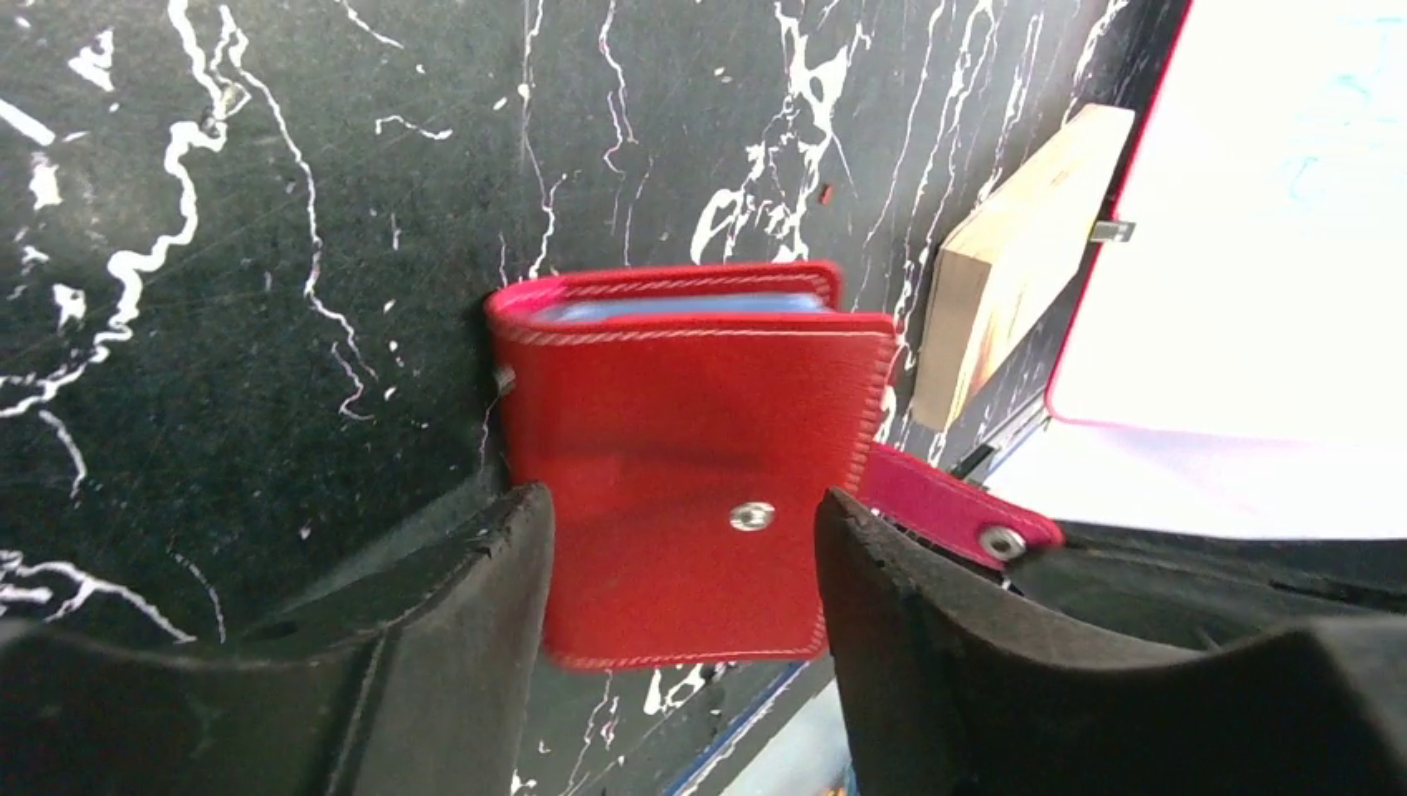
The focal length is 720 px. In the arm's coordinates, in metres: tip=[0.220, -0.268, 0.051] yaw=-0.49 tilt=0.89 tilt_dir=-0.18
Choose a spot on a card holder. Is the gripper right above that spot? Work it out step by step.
Card holder: pixel (691, 418)
Where the gripper would land: (666, 482)
Gap right in the image: about 0.005 m
Gap up in the image: about 0.015 m
Image right, in the arm's axes = (cos(yaw), sin(yaw)) = (cos(-0.49), sin(-0.49)) = (0.882, -0.471)
Image up, in the arm's axes = (-sin(yaw), cos(yaw)) = (0.471, 0.882)
Move = gap right * image right + gap up * image up = 0.005 * (0.882, -0.471) + 0.015 * (0.471, 0.882) = (0.011, 0.011) m
Target = tip + move = (0.220, -0.268) + (0.011, 0.011) = (0.231, -0.257) m
Distance to move = sqrt(0.011^2 + 0.011^2) = 0.016 m
Lined up (within 0.02 m)? 0.016 < 0.02, so yes
